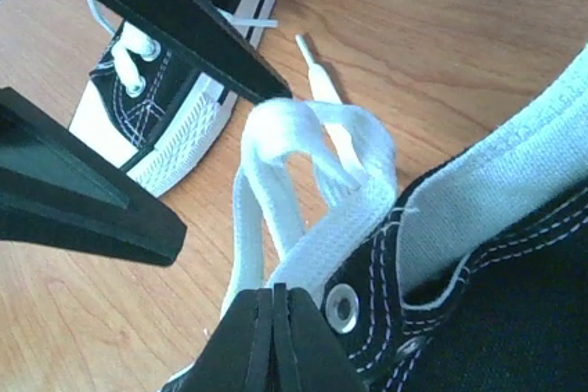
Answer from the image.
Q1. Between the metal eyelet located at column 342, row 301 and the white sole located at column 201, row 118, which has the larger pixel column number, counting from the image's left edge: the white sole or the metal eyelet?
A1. The metal eyelet.

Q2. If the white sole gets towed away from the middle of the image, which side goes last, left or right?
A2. Right.

